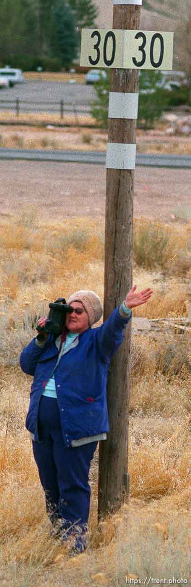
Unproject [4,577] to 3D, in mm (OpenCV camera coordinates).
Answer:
(-372, 1167, 3238)

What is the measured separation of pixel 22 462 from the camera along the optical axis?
456 cm

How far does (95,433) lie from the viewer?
3.67 meters

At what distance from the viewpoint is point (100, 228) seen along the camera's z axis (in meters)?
12.4

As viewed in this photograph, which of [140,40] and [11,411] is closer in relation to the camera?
[140,40]

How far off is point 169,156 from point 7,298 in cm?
2099

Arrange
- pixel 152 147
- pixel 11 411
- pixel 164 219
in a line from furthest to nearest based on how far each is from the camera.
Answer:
pixel 152 147 → pixel 164 219 → pixel 11 411

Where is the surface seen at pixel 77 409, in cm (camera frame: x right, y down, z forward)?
(-8, 54, 363)

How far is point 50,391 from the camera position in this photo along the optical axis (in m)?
3.71

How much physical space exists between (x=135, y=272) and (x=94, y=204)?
7.26m

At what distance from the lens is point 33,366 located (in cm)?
386

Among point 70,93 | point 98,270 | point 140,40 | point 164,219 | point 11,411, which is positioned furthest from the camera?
point 70,93

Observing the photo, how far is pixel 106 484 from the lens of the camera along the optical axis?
162 inches

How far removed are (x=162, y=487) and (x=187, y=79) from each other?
53837 mm

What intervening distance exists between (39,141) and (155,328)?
24.5 m

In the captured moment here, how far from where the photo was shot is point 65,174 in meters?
21.7

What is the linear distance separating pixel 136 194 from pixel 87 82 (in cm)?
5338

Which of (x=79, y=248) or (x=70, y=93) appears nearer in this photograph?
(x=79, y=248)

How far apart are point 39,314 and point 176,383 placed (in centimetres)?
160

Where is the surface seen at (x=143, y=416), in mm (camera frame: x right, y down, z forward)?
(341, 878, 5652)

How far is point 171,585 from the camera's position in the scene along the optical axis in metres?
3.06

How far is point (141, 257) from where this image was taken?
10258 millimetres

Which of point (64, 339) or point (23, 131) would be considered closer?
point (64, 339)
